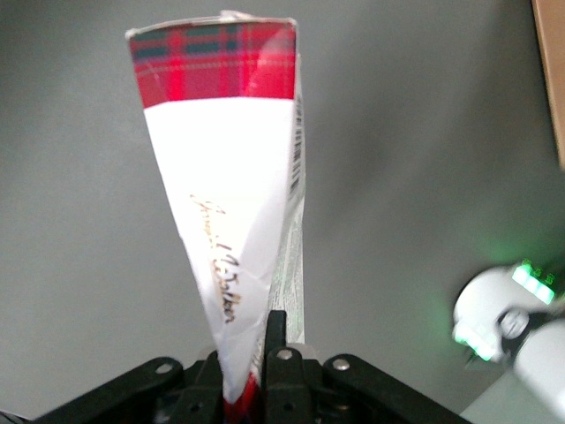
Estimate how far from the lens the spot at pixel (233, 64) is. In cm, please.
The spot at pixel (233, 64) sits about 8.0 centimetres away.
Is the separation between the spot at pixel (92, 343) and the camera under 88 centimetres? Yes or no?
Yes.
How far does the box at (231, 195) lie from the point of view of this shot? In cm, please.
8.6 centimetres.
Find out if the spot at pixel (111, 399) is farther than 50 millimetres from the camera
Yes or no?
Yes.
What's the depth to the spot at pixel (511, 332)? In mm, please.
Approximately 548 millimetres.
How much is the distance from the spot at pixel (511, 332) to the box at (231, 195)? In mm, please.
Roughly 627 millimetres in a straight line.
